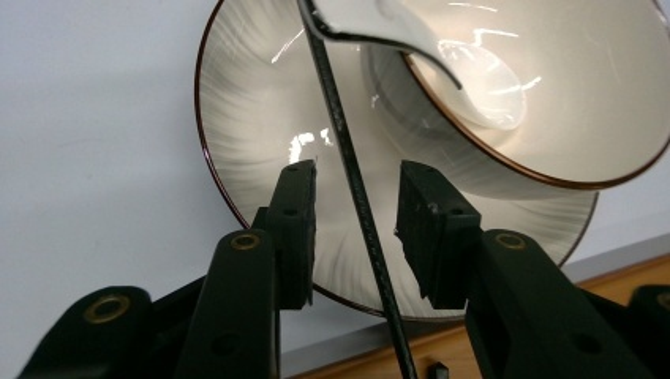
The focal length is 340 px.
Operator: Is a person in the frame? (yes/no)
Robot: No
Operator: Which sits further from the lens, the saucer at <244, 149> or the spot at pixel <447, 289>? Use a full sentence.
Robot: Between the spot at pixel <447, 289> and the saucer at <244, 149>, the object deeper in the scene is the saucer at <244, 149>.
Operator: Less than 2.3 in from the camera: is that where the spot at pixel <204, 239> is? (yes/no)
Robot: No
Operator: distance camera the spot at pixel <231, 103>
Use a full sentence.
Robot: The distance from the camera to the spot at pixel <231, 103> is 5.6 in.
